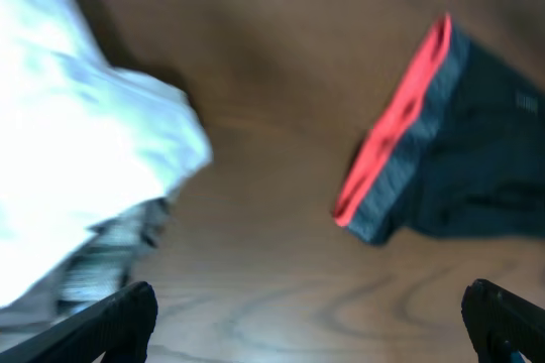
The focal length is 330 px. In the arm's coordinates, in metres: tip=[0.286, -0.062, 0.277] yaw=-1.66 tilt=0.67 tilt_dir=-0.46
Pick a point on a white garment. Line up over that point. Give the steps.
White garment: pixel (97, 141)
Where the gripper would land: (239, 251)
Error right in the picture ≈ -0.118 m
Error up in the picture ≈ 0.087 m
Picture right, in the arm's axes = (cos(yaw), sin(yaw)) = (cos(-1.66), sin(-1.66)) = (-0.089, -0.996)
Picture up, in the arm's axes = (-sin(yaw), cos(yaw)) = (0.996, -0.089)
Move = error right × picture right + error up × picture up = -0.118 × (-0.089, -0.996) + 0.087 × (0.996, -0.089) = (0.097, 0.110) m
Target = tip + move = (0.286, -0.062) + (0.097, 0.110) = (0.383, 0.048) m
Distance to move = √(0.097² + 0.110²) = 0.147 m
Lined up before moving (within 0.02 m)? 0.147 ≥ 0.02, so no
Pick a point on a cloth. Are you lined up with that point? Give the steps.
Cloth: pixel (484, 164)
Where the gripper would land: (239, 251)
Error right in the picture ≈ 0.337 m
Error up in the picture ≈ 0.119 m
Picture right, in the arm's axes = (cos(yaw), sin(yaw)) = (cos(-1.66), sin(-1.66)) = (-0.089, -0.996)
Picture up, in the arm's axes = (-sin(yaw), cos(yaw)) = (0.996, -0.089)
Move = error right × picture right + error up × picture up = 0.337 × (-0.089, -0.996) + 0.119 × (0.996, -0.089) = (0.089, -0.346) m
Target = tip + move = (0.286, -0.062) + (0.089, -0.346) = (0.375, -0.408) m
Distance to move = √(0.089² + (-0.346)²) = 0.357 m
Lined up (within 0.02 m)? 0.357 ≥ 0.02, so no
